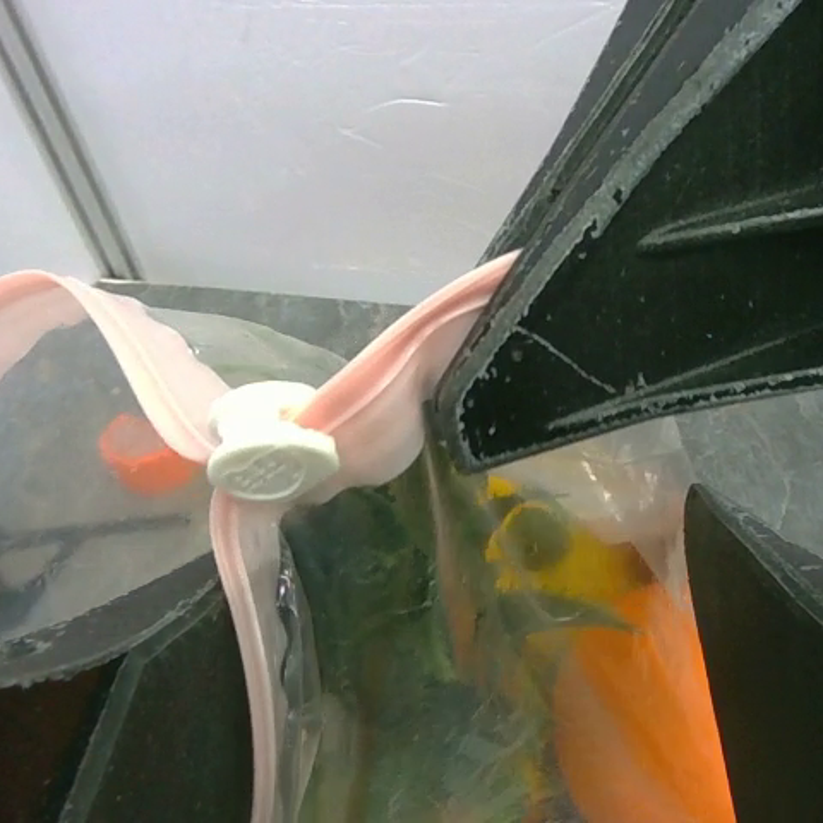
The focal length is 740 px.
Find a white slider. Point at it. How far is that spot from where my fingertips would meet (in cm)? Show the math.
Where the fingertips would meet: pixel (509, 506), depth: about 14.9 cm
White slider: pixel (273, 462), depth: about 9.1 cm
Forward = object depth - fingertip depth = 9.1 - 14.9 = -5.8 cm
Right of the fingertips: about -2.8 cm
Down from the fingertips: about -1.3 cm
Straight-line distance = sqrt(forward^2 + right^2 + down^2) = sqrt((-5.8)^2 + (-2.8)^2 + (-1.3)^2) = 6.6 cm
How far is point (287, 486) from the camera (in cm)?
9.3
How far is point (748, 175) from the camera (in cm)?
9.8
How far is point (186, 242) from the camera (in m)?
0.738
